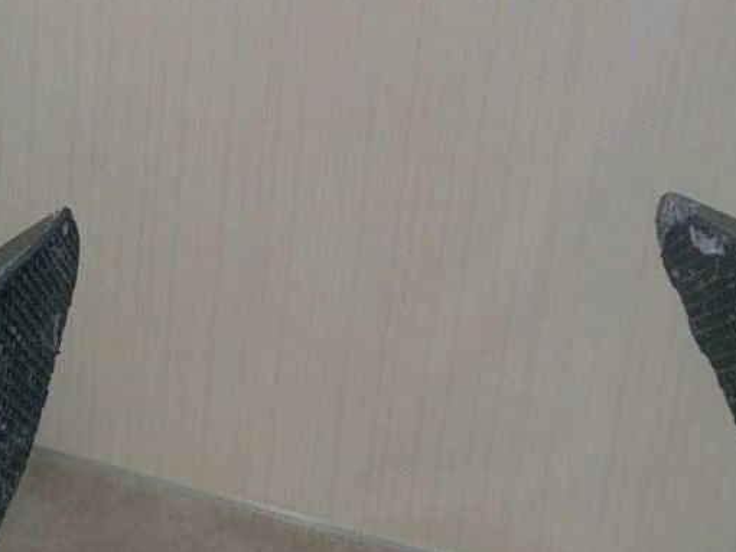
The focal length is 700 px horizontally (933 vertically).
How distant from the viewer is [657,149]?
79.1 centimetres

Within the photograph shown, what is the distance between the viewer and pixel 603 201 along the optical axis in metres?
0.81

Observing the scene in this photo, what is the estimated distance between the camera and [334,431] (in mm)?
892

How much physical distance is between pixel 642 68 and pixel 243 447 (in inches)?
23.06

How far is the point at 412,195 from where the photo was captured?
82.3 cm

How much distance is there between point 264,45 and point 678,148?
0.47 m

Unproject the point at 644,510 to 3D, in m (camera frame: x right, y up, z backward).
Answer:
(0.319, -0.204, -0.860)

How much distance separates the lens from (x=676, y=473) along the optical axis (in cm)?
84.4

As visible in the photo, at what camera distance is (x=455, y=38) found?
78.2cm

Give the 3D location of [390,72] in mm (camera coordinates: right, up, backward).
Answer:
(24, 172, -796)

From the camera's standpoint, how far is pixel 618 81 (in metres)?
0.77

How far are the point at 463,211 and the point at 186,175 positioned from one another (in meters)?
0.33

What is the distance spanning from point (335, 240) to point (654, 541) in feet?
1.50

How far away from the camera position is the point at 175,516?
2.893ft

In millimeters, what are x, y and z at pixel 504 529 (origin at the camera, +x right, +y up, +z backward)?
(164, -232, -894)

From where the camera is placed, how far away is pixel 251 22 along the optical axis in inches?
31.48

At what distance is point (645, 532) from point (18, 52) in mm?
873

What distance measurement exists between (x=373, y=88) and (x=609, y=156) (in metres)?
0.27
